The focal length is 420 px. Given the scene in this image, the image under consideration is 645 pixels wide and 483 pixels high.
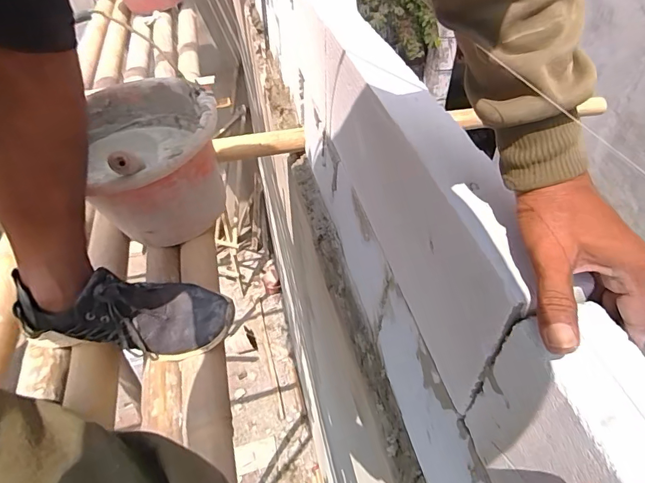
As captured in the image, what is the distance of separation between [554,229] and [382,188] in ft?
1.00

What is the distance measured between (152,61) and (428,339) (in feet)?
4.19

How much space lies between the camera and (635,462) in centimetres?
21.8

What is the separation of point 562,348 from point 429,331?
24.0cm

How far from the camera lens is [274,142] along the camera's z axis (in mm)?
1109

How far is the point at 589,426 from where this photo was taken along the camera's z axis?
9.25 inches

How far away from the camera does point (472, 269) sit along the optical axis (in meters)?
0.35

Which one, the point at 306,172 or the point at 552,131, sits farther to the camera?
the point at 306,172

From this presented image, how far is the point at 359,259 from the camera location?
74.1 centimetres

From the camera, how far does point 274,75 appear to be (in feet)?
4.86

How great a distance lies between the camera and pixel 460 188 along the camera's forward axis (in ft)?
1.25

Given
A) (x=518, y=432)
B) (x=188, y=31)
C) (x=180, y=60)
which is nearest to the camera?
(x=518, y=432)

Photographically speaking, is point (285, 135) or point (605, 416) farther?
point (285, 135)

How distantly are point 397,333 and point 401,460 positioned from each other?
0.20 m

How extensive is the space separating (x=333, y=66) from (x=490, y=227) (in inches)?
18.32

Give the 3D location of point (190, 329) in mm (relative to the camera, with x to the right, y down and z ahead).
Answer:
(-179, 123, 621)

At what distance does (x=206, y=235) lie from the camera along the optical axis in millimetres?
796

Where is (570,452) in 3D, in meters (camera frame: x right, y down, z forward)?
(0.164, 0.139, 0.256)

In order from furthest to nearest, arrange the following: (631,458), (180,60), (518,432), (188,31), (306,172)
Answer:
(188,31) > (180,60) > (306,172) > (518,432) > (631,458)

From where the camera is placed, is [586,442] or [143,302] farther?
[143,302]

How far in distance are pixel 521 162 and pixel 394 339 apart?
384 millimetres

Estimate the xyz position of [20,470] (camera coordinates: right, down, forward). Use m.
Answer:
(-0.095, 0.074, 0.152)

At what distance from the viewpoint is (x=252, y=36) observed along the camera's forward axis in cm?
180.8
